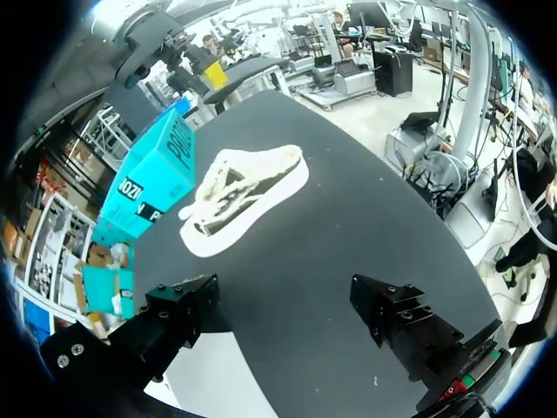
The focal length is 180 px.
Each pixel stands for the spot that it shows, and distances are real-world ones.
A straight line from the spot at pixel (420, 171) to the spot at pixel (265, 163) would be 924 millimeters long.
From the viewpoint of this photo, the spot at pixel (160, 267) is 346 millimeters away.
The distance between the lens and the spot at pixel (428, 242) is 198 millimeters.
